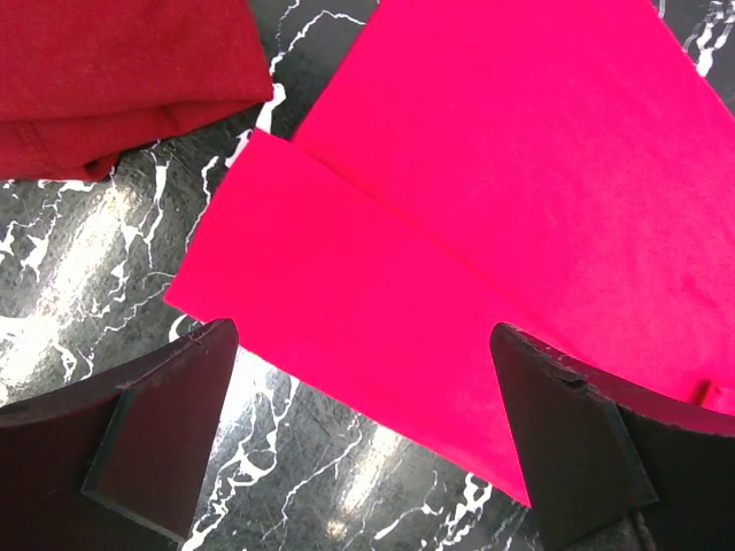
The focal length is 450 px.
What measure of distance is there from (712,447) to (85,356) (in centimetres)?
25.7

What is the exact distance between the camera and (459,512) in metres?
0.31

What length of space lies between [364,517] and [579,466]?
0.775ft

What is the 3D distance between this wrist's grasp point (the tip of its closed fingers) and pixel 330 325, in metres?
0.11

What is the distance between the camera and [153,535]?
0.10 metres

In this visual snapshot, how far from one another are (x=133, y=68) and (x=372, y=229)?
0.458 ft

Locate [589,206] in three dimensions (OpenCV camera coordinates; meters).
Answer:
(0.153, -0.051, 0.309)

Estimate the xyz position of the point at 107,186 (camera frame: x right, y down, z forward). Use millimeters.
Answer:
(-130, -46, 221)

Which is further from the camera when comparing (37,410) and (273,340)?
(273,340)

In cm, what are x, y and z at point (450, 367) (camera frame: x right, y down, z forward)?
(5.3, 5.7, 29.0)

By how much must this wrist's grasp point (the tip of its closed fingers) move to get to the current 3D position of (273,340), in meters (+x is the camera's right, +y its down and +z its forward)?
(-0.052, 0.015, 0.102)

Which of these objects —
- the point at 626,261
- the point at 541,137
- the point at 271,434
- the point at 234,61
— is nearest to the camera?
the point at 234,61

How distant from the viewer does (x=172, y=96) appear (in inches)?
8.03

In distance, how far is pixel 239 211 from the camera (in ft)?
0.77

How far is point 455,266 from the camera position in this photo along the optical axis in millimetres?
280

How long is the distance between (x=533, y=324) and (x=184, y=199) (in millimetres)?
231

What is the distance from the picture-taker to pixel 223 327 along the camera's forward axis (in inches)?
5.46

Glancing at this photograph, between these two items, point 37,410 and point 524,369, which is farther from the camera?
point 524,369

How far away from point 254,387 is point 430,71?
0.689 feet

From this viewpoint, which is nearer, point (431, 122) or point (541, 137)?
point (431, 122)

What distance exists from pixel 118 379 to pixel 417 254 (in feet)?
0.65

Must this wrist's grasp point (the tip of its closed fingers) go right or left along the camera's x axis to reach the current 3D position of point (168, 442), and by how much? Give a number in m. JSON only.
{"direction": "left", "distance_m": 0.044}

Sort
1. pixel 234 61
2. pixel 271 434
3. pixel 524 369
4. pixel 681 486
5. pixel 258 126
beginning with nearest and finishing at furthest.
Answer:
pixel 681 486, pixel 524 369, pixel 234 61, pixel 258 126, pixel 271 434

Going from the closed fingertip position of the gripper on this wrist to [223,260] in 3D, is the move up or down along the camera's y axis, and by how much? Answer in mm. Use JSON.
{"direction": "up", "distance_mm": 30}

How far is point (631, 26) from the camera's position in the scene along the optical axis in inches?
11.81

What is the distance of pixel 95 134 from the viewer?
0.20m

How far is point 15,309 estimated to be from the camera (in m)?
0.22
